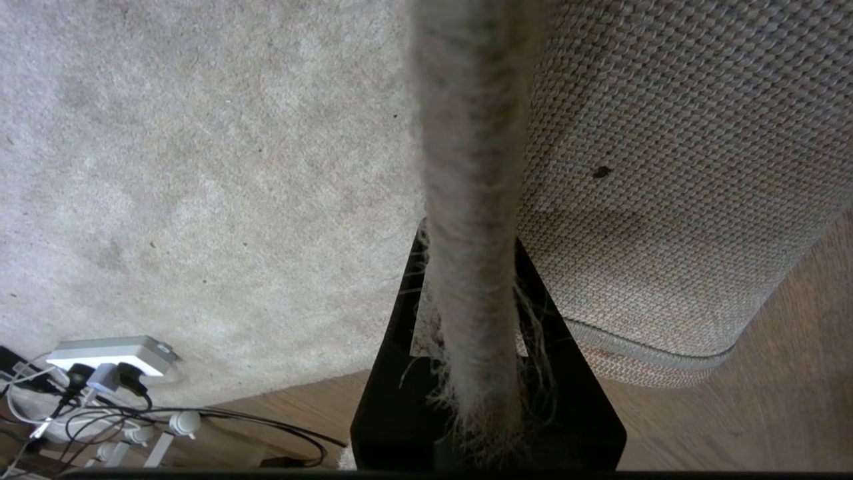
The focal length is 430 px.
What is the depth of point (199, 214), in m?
0.354
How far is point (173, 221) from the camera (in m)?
0.366
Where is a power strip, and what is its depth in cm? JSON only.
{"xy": [112, 357], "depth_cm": 53.6}
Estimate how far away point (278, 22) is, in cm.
22.9
